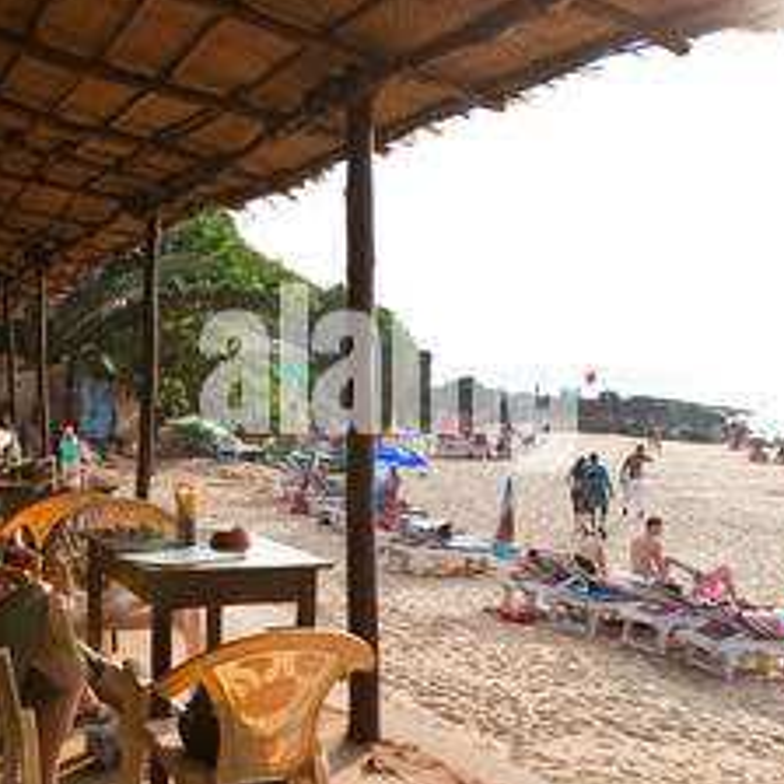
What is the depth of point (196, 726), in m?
2.58
